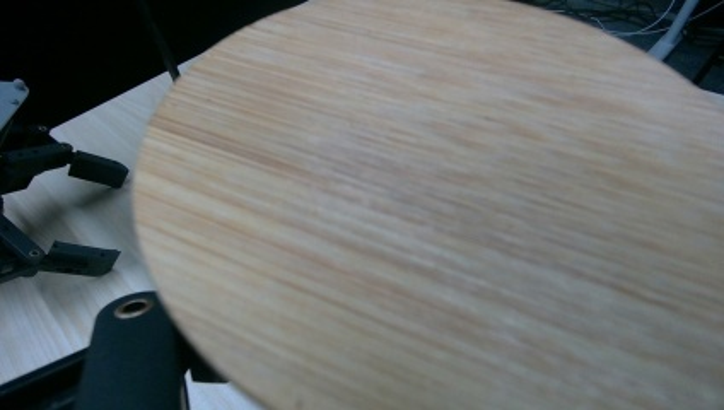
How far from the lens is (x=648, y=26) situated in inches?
65.42

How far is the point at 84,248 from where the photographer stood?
0.25 metres

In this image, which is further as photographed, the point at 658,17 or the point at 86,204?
the point at 658,17

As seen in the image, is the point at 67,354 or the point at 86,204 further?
the point at 86,204

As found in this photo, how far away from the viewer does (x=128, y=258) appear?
11.11 inches

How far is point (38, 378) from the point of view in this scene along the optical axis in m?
0.22

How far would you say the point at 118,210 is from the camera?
315 mm

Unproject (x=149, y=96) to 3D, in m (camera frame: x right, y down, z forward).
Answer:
(-0.245, -0.125, 0.426)

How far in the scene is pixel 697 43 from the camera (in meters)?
1.56

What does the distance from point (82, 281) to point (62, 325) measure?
0.03 meters

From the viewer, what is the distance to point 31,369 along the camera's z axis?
234mm

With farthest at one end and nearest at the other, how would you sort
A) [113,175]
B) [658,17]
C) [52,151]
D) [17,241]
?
[658,17] → [113,175] → [52,151] → [17,241]

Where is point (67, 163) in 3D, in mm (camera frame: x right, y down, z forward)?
(-243, -34, 304)

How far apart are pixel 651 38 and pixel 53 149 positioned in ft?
6.92

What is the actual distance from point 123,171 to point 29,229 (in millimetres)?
86

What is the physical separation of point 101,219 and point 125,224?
2.5 centimetres

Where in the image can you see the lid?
(443, 212)

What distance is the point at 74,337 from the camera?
0.24 meters
